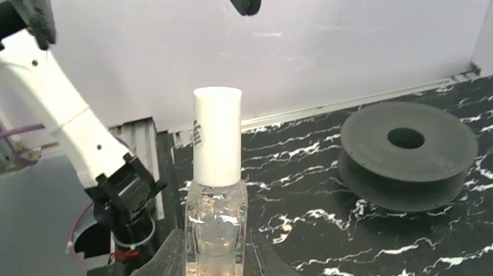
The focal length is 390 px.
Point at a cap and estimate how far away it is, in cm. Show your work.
Position in the image: (216, 126)
Endpoints: (217, 87), (217, 186)
Apparent size = 186 - 87 = 99 px
Physical size ≈ 3.2 cm
Depth = focal length · physical size / apparent size = 390 · 3.2 / 99 = 12.6 cm
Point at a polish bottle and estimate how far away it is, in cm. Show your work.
Position in the image: (216, 195)
Endpoints: (189, 189), (247, 192)
Apparent size = √((247 - 189)² + (192 - 189)²) = 58 px
Physical size ≈ 2.0 cm
Depth = focal length · physical size / apparent size = 390 · 2.0 / 58 = 13.4 cm
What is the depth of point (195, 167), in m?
0.130
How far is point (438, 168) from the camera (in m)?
0.547
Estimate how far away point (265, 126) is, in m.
0.777
